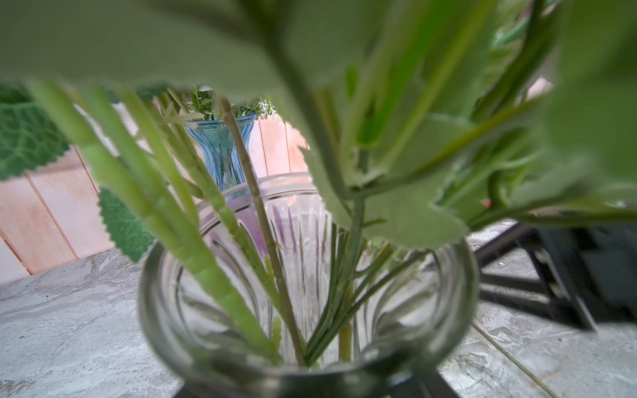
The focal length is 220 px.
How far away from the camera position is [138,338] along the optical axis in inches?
10.74

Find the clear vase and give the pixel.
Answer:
(146, 310)

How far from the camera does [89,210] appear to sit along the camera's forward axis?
420 millimetres

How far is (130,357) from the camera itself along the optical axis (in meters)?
0.254

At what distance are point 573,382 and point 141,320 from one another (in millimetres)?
362

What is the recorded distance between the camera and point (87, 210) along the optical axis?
16.45 inches

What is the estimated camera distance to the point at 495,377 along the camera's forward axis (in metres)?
0.221

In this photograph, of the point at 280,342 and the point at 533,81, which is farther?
the point at 280,342

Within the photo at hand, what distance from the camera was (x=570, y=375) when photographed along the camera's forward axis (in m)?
0.220

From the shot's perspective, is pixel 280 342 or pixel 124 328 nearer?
pixel 280 342

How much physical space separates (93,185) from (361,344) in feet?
1.778

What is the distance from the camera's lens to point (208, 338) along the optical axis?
6.8cm

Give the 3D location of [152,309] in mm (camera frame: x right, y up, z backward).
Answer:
(-51, -31, -70)

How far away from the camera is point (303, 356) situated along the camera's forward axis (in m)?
0.102

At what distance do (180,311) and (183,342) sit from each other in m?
0.011

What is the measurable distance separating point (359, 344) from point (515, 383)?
0.239 metres

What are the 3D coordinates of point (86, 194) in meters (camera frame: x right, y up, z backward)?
(-0.419, 0.017, -0.411)

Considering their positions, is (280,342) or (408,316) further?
(280,342)
